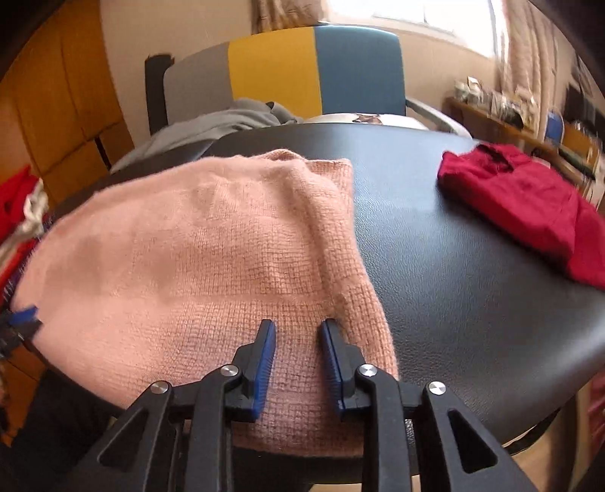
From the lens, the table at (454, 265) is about 0.164 metres away.
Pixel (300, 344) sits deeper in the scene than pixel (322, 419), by 0.027 metres.
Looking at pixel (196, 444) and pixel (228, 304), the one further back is pixel (228, 304).
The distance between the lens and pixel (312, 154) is 0.325 metres.
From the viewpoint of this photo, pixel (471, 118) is 0.795 metres away.
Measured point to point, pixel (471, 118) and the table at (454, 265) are 1.265 metres apart.
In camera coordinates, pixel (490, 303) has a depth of 0.134 metres.
